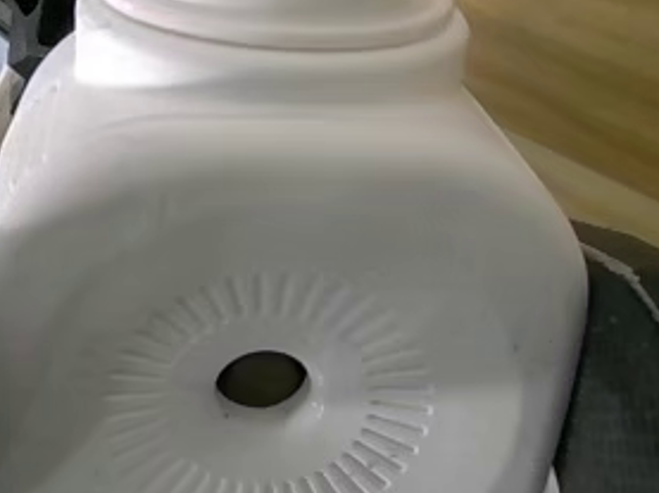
- depth at point (20, 72): 0.205 metres
- depth at point (124, 155): 0.073 metres
- depth at point (588, 153): 0.350 metres
- depth at point (8, 358): 0.079 metres
- depth at point (139, 13): 0.079 metres
- depth at point (279, 8): 0.078 metres
- point (124, 132) depth value: 0.073 metres
